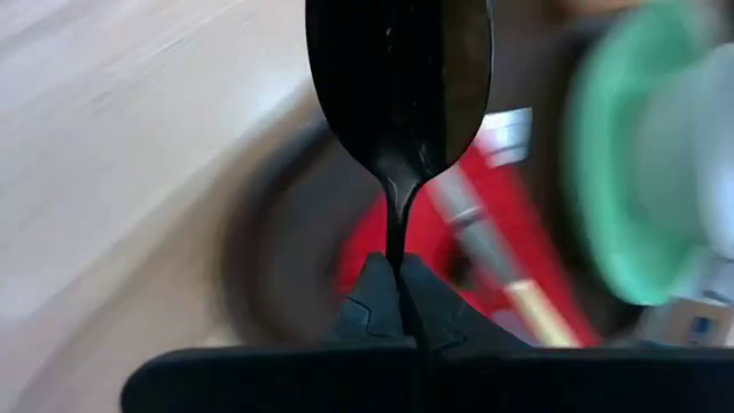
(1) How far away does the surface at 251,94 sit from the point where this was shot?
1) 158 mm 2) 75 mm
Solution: 1)
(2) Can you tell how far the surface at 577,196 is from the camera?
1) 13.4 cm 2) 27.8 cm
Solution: 2)
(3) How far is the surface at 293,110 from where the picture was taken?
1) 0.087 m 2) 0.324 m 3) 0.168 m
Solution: 3)
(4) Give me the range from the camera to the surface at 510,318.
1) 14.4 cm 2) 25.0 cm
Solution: 2)
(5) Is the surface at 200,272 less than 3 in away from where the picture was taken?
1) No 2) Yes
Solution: 1)
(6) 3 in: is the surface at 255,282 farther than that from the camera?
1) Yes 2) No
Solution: 1)
